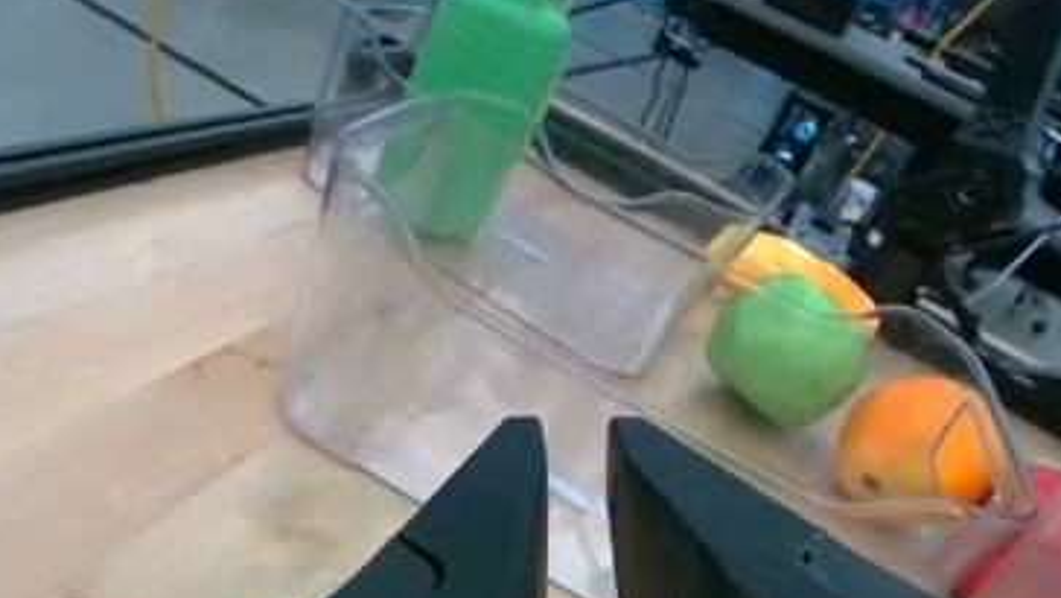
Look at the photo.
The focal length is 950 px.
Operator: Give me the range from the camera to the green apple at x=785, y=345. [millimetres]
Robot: I'd estimate 477 millimetres.
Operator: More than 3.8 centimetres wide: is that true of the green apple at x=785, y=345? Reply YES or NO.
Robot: YES.
